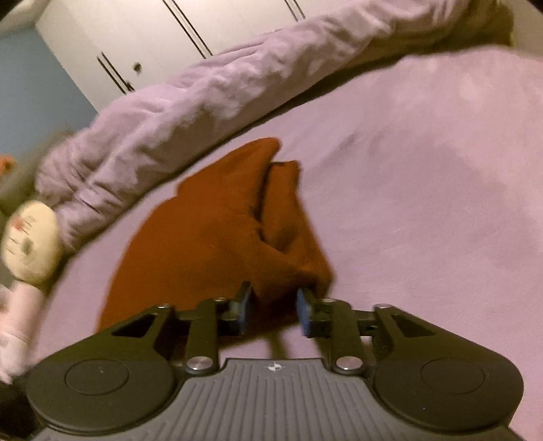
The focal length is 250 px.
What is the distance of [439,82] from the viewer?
260 millimetres

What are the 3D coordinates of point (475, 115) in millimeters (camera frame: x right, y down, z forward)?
(222, -125, 192)

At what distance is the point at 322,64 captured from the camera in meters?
0.388

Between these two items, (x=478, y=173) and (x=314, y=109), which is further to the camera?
(x=314, y=109)

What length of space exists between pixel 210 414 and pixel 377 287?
135 mm

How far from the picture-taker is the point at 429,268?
13.8 cm

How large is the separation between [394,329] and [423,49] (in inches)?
21.43

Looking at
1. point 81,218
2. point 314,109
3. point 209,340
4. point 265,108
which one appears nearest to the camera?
point 209,340

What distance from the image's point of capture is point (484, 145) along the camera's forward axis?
0.545 ft

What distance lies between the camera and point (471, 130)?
18.4cm

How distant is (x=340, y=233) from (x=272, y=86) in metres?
0.346

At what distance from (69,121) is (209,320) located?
254.1 cm

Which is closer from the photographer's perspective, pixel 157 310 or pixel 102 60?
pixel 157 310

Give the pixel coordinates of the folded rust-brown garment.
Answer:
[217,237]

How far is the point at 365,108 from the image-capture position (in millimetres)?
303

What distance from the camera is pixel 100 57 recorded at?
1.456 meters

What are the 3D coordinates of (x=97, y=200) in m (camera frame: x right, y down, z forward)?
(-0.454, -0.072, 0.530)

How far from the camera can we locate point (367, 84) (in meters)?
0.350
